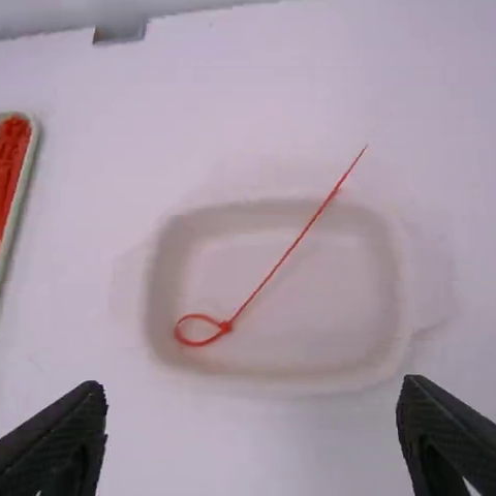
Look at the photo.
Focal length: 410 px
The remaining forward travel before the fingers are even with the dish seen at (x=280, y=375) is 154 mm.
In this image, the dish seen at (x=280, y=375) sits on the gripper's right.
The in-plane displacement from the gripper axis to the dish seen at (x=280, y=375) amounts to 20 mm to the right and 134 mm down.
